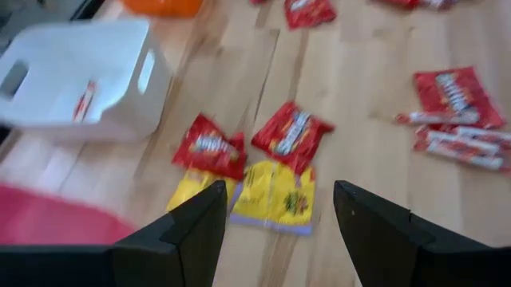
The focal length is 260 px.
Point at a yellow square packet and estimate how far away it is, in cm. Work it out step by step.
Pixel: (274, 203)
Edge pixels: (242, 189), (313, 202)
Span in pixels = sqrt((313 - 242)**2 + (202 - 189)**2) = 72 px
Real span ~ 7.4 cm
Distance from the camera = focal length * real span / span in pixels = 260 * 7.4 / 72 = 26.7 cm
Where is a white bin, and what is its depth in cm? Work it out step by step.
Pixel: (61, 56)
Edge pixels: (85, 21), (85, 139)
Span in pixels = 139 - 21 = 118 px
Real span ~ 15.4 cm
Distance from the camera = focal length * real span / span in pixels = 260 * 15.4 / 118 = 33.9 cm
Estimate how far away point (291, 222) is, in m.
0.260
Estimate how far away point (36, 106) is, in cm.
35.5
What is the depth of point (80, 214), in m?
0.302
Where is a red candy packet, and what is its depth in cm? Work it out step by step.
Pixel: (288, 139)
Edge pixels: (276, 159), (307, 112)
Span in pixels = sqrt((307 - 276)**2 + (159 - 112)**2) = 56 px
Real span ~ 6.6 cm
Distance from the camera = focal length * real span / span in pixels = 260 * 6.6 / 56 = 30.6 cm
